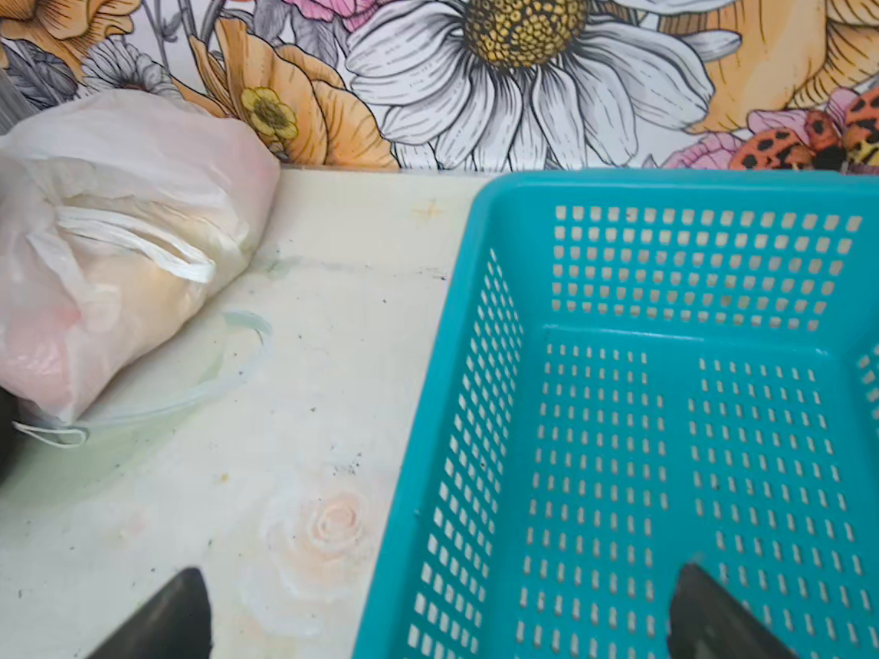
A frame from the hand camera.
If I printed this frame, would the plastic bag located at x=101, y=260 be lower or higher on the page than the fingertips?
higher
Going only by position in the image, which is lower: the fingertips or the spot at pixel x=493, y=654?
the spot at pixel x=493, y=654
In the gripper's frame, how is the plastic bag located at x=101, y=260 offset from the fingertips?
left by 241 millimetres; down by 54 millimetres; forward by 271 millimetres
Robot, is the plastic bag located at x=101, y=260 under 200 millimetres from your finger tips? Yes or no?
no
